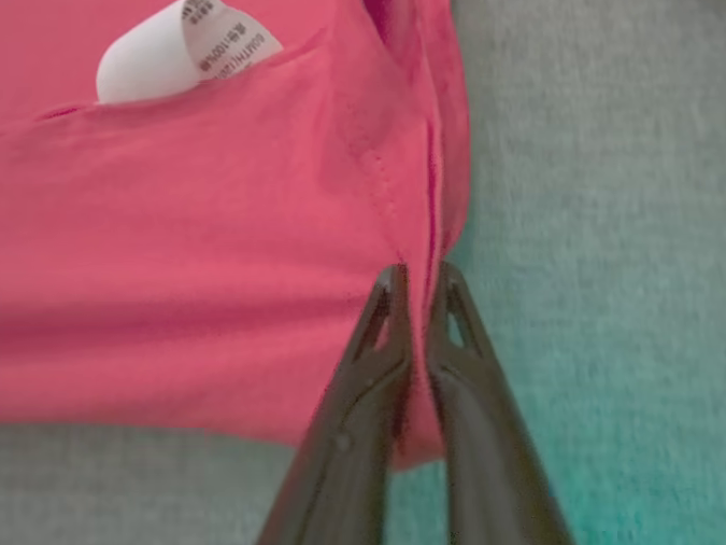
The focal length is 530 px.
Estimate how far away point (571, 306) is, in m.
0.11
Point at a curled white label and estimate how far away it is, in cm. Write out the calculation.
Location: (186, 49)
Opposite edges: (96, 89), (248, 16)
Size in pixels = sqrt((248 - 96)^2 + (89 - 16)^2) = 169 px
True size: about 3.9 cm
Depth = focal length * true size / size in pixels = 530 * 3.9 / 169 = 12.2 cm
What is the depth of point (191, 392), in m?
0.11
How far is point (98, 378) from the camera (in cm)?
11.2
